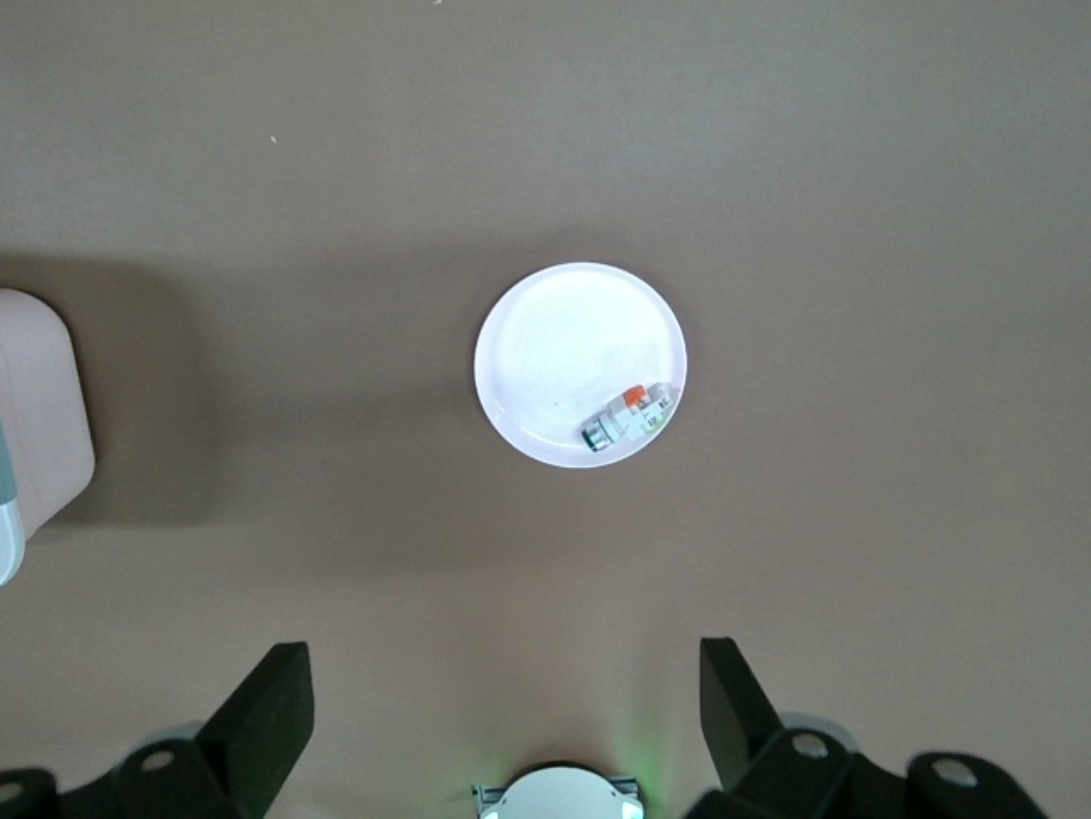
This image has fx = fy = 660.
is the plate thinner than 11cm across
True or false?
false

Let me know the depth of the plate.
58.5cm

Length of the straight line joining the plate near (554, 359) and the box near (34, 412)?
41.5cm

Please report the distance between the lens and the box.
50.9cm

